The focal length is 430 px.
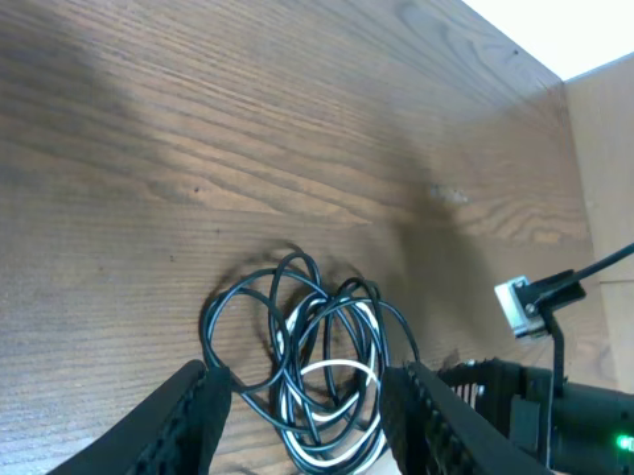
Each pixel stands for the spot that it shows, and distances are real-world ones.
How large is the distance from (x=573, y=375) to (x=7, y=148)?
0.756 metres

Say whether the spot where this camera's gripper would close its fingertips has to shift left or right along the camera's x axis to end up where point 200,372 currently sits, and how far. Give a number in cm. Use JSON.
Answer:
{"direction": "left", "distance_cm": 2.1}

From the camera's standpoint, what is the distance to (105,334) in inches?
9.16

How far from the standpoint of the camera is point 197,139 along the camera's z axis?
29.3 centimetres

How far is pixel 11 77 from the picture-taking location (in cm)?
22.3

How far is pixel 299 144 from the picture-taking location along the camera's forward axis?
35.6 centimetres

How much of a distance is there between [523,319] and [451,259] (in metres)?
0.195

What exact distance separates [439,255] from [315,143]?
0.196 metres

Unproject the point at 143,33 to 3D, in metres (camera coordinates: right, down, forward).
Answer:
(-0.115, -0.135, 0.279)

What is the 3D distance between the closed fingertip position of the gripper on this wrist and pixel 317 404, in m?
0.229

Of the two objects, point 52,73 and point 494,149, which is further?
point 494,149

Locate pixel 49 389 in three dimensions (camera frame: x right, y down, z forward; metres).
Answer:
(-0.135, 0.077, 0.211)

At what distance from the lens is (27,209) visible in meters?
0.218

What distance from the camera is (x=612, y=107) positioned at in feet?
2.733

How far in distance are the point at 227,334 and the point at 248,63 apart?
0.681 ft

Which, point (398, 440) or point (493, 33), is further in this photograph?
point (493, 33)

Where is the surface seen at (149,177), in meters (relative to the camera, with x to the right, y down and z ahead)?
(-0.105, -0.038, 0.265)

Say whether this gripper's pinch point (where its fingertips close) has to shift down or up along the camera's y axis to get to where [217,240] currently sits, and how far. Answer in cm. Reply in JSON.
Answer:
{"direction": "up", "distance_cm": 3.2}

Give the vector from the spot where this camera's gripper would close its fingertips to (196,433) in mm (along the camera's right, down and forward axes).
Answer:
(-21, 5, -10)

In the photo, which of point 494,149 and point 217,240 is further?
point 494,149

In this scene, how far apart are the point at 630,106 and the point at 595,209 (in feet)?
0.655

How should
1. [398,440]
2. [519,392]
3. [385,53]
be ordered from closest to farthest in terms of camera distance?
[398,440]
[519,392]
[385,53]

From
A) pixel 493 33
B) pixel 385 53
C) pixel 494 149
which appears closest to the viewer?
pixel 385 53

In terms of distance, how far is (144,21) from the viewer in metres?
0.281

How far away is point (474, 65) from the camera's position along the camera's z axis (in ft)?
2.022

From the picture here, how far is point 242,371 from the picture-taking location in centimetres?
28.6

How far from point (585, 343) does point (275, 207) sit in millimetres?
650
